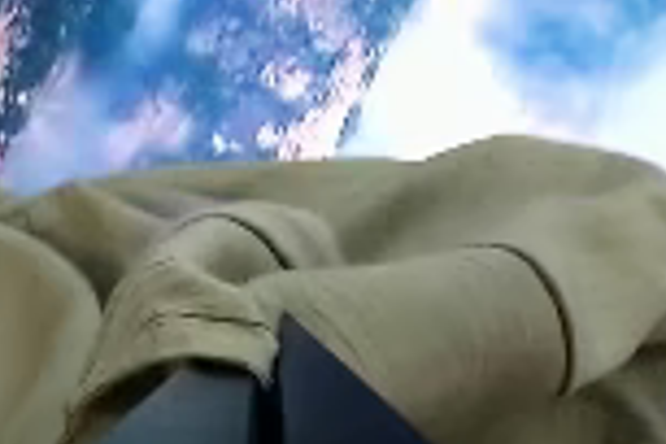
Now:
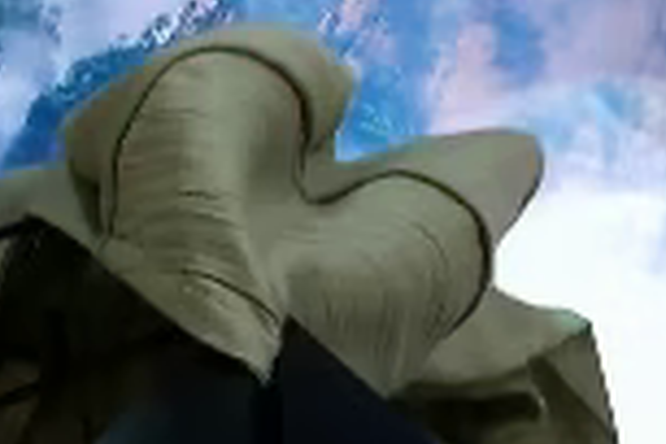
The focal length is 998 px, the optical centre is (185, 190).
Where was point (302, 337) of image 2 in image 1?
on the gripper
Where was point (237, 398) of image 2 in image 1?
on the gripper
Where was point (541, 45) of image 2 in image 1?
out of view
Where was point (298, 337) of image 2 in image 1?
on the gripper
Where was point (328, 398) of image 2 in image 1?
on the gripper
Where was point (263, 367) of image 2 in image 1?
on the gripper
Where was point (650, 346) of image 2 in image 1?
out of view
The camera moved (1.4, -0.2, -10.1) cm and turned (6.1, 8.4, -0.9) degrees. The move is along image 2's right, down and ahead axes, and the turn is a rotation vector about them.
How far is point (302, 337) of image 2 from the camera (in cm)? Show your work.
Match in image 1: it moves with the camera, so can't triangulate
Depth by eye ≈ 15.2 cm
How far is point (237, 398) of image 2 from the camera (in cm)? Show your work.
Match in image 1: it moves with the camera, so can't triangulate
Depth by eye ≈ 12.9 cm
